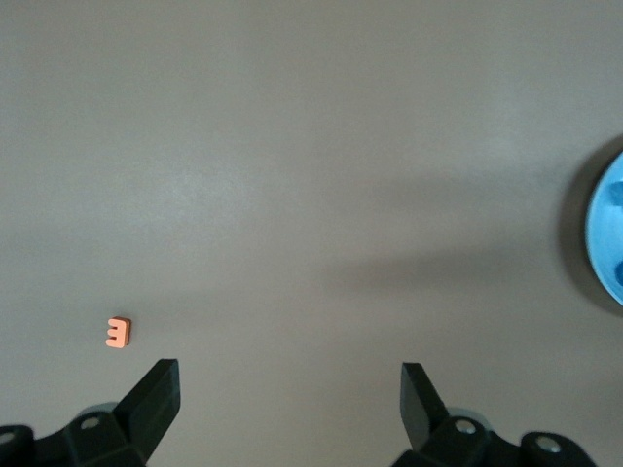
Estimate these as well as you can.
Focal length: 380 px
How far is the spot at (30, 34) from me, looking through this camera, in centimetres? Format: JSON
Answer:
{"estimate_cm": 37.9}
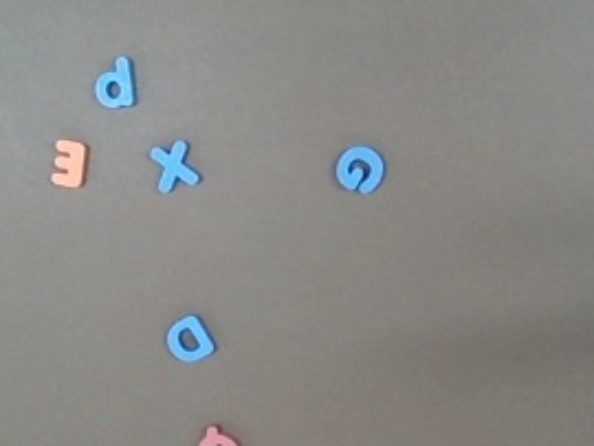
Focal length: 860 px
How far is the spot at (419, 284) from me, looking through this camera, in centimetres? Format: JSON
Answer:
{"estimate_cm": 61.5}
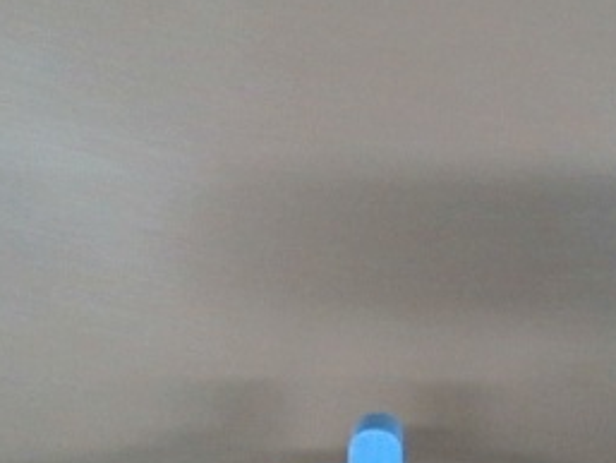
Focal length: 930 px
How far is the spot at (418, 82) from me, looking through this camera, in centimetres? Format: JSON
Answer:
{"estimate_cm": 19.2}
